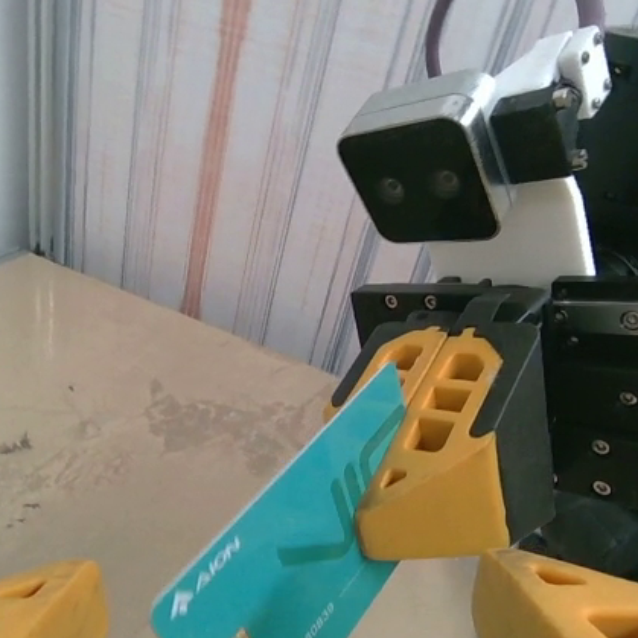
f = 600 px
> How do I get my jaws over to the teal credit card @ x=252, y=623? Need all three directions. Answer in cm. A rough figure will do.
1 centimeter to the left, 3 centimeters down and 1 centimeter forward, gripper frame.
